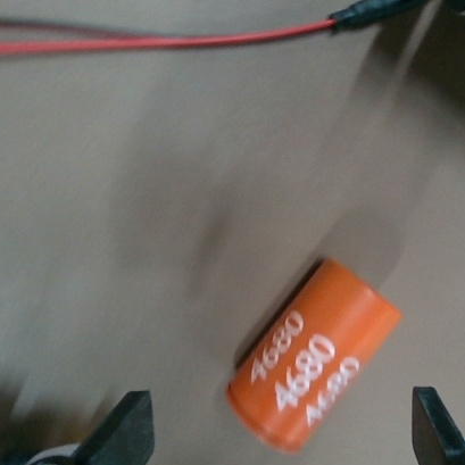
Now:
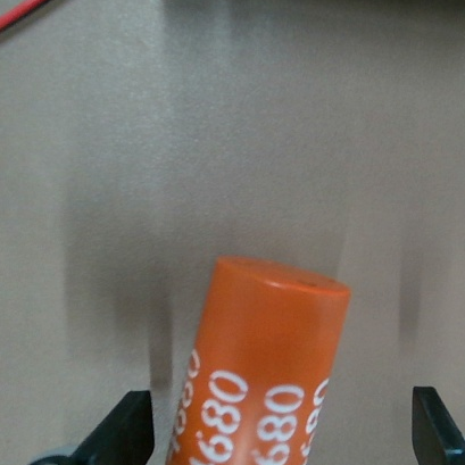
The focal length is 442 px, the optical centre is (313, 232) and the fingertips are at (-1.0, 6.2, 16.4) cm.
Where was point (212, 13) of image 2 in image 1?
[386, 89]
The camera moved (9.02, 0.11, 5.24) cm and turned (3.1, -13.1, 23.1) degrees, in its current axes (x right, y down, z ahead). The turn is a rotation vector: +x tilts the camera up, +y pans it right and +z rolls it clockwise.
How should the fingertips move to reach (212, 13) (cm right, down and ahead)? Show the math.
Same point in image 1: (386, 89)
Lens distortion: small
Without the rotation = (386, 89) rotated by (-3.1, 13.1, -23.1) degrees = (429, 70)
Shift in x = 429 - 212 = 217 px
Pixels from centre = 429 - 313 = 116 px
Depth = (focal length * move right - pixels from centre * move ahead) / shift = (442 * 9.02 - 116 * 5.24) / 217 = (3986.84 - 607.84) / 217 = 3379 / 217 = 15.6 cm
Right of the camera = (x - centre x) * depth / focal length = (212 - 313) * 15.6 / 442 = -3.6 cm
Down from the camera = (y - centre y) * depth / focal length = (13 - 232) * 15.6 / 442 = -7.7 cm
Offset = (right, down, depth) - fingertips = (-3.6, -7.7, 15.6) - (-1.0, 6.2, 16.4) = (-2.6, -13.9, -0.8) cm
Would the fingertips close on that exact spot? no
